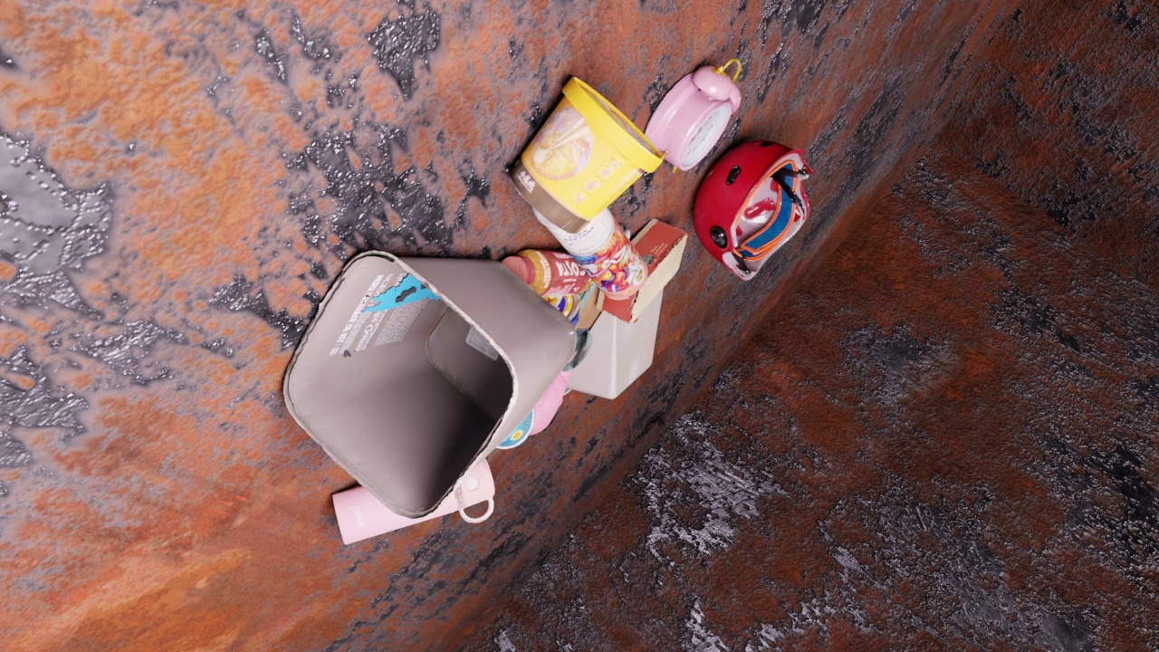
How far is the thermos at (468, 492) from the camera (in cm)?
106.6
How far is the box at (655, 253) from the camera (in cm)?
125.1
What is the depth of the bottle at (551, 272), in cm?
101.6
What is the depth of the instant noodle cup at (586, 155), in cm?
82.0
